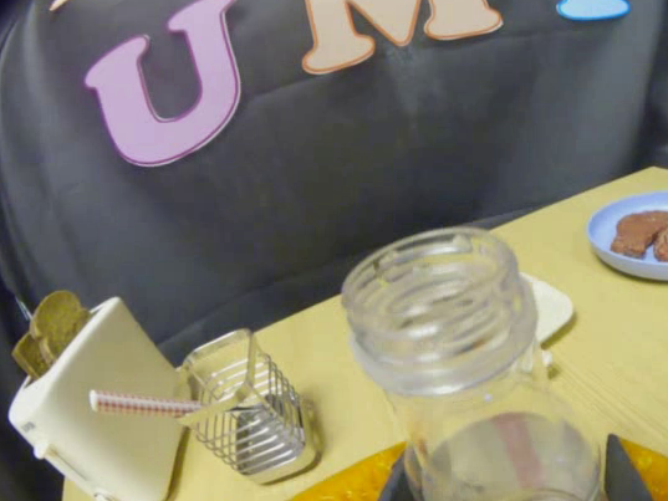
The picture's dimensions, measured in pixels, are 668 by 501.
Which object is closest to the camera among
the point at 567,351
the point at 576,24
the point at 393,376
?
the point at 393,376

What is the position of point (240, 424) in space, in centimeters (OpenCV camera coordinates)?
(-9.7, 16.2, 32.5)

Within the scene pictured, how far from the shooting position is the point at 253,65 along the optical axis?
0.582m

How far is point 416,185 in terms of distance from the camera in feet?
2.166

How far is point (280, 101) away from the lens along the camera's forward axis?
0.605 m

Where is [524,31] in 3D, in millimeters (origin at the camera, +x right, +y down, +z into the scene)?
(266, -442, 554)

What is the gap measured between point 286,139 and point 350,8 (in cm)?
25.7

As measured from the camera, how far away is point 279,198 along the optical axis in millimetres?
663

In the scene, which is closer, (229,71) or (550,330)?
(550,330)

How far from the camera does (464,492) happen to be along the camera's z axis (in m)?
0.094

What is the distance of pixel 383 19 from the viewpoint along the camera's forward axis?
556mm

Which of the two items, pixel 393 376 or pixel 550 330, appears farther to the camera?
pixel 550 330

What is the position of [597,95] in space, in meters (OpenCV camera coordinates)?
(0.440, -0.350, 0.587)

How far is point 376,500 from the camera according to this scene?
0.343 ft

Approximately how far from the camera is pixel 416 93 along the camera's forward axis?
60.3cm

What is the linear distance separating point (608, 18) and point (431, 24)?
0.348 metres

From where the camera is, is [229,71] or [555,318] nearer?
[555,318]

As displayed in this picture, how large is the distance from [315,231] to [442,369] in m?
0.612

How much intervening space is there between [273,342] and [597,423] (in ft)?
1.244

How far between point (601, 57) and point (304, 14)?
1.754 feet

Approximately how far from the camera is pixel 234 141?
0.625m

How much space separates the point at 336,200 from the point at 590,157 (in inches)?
18.57

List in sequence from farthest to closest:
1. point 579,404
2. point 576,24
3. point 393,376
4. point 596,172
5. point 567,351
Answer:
point 596,172 > point 576,24 > point 567,351 > point 579,404 > point 393,376
